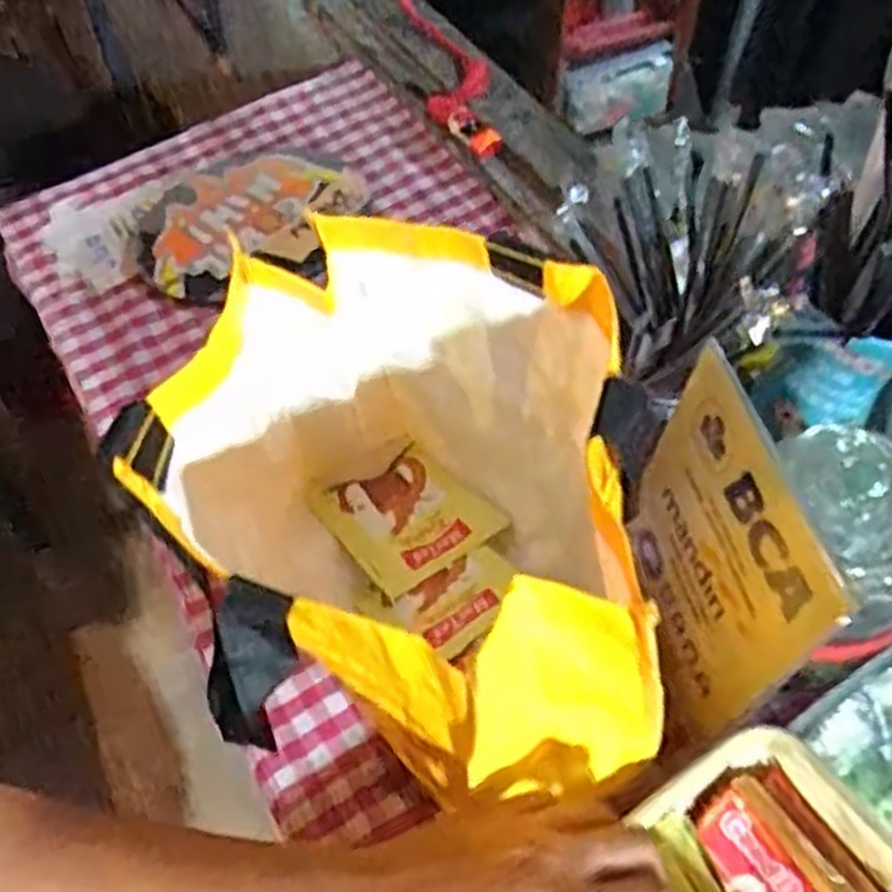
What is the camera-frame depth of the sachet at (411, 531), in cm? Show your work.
Edges: (370, 581), (493, 504)
True span across the view ≈ 9.7 cm
Span in the image = sqrt((493 - 370)^2 + (581 - 504)^2) = 145 px
Focal length ≈ 910 px
Distance from the camera = focal length * true span / span in the image = 910 * 9.7 / 145 = 60.9 cm
